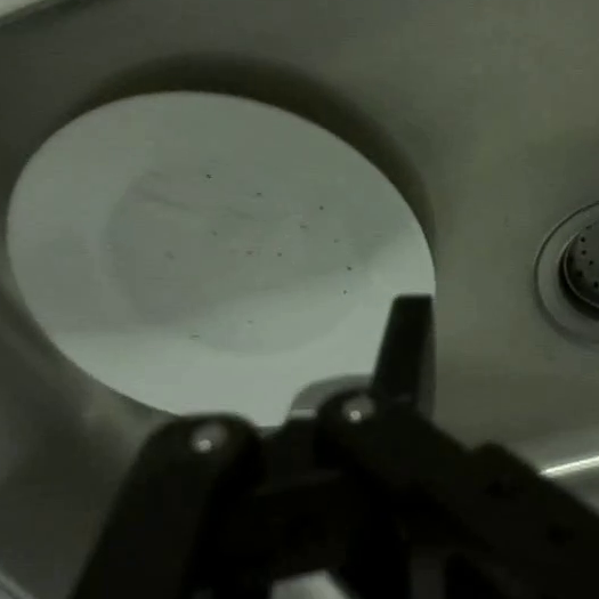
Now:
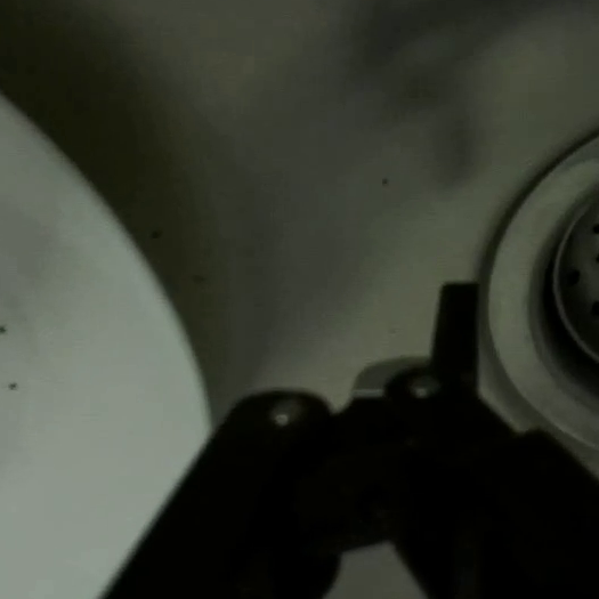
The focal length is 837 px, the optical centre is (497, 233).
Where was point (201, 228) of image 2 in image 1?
[431, 233]
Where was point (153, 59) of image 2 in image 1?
[431, 173]
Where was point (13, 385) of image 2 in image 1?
[345, 291]
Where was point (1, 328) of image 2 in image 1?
[349, 267]
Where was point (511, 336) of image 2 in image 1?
[547, 283]
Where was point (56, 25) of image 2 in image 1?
[399, 160]
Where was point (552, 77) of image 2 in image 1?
[574, 187]
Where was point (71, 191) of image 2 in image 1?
[411, 221]
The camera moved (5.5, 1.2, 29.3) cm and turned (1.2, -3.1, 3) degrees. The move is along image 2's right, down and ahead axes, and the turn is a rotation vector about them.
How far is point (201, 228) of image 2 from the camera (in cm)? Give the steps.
Same point in image 1: (431, 233)
Lens distortion: small
With the camera's turn undone = (431, 233) rotated by (-1.2, 3.1, -3) degrees = (477, 253)
Disparity in x = 477 - 201 = 276 px
Pixels from centre = 477 - 497 = -20 px
Depth = (focal length · move right - pixels from centre · move ahead) / disparity = (837 · 5.5 - (-20) · 29.3) / 276 = (4603.5 - (-586)) / 276 = 5189.5 / 276 = 18.8 cm
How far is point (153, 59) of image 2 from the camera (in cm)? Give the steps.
Same point in image 1: (431, 173)
Lens distortion: small
With the camera's turn undone = (431, 173) rotated by (-1.2, 3.1, -3) degrees = (474, 193)
Disparity in x = 474 - 153 = 321 px
Pixels from centre = 474 - 497 = -23 px
Depth = (focal length · move right - pixels from centre · move ahead) / disparity = (837 · 5.5 - (-23) · 29.3) / 321 = (4603.5 - (-673.9)) / 321 = 5277.4 / 321 = 16.4 cm
